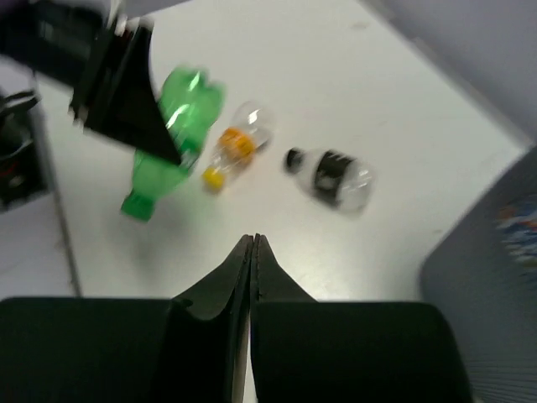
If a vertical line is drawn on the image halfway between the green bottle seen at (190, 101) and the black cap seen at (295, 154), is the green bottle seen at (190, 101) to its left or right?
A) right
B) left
B
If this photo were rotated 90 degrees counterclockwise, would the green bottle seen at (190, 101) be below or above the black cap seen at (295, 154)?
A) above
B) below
B
